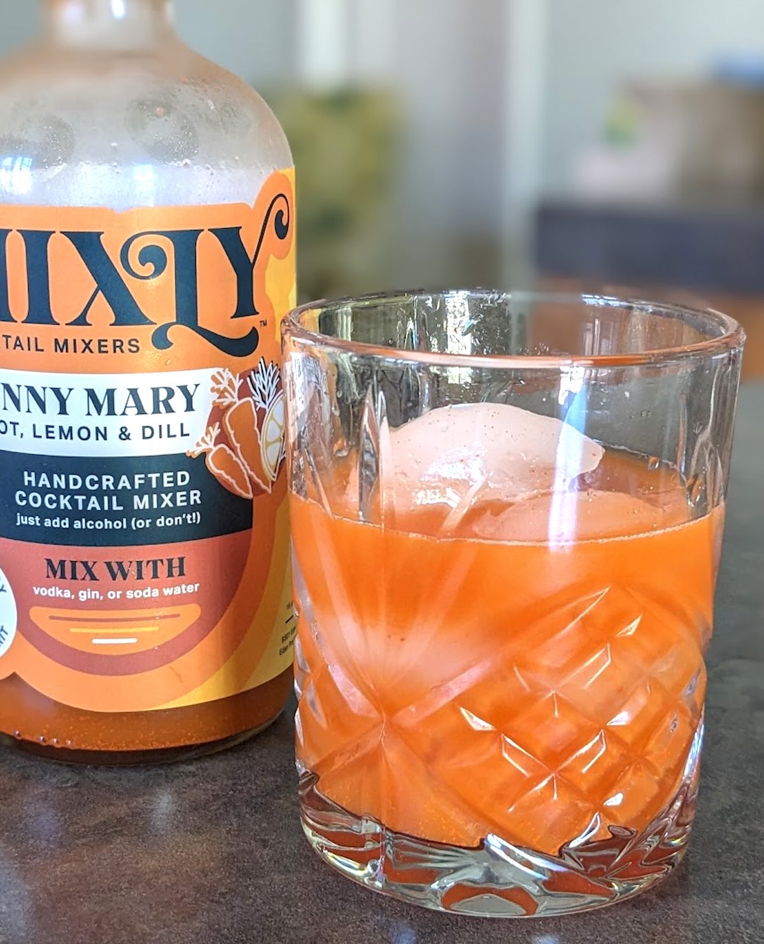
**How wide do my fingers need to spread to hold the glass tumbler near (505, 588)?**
7.8 cm

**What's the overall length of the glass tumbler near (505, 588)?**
11.6 cm

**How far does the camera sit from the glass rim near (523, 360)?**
34.3 cm

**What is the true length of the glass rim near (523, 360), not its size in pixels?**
8.6 cm

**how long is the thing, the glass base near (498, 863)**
6.8 cm

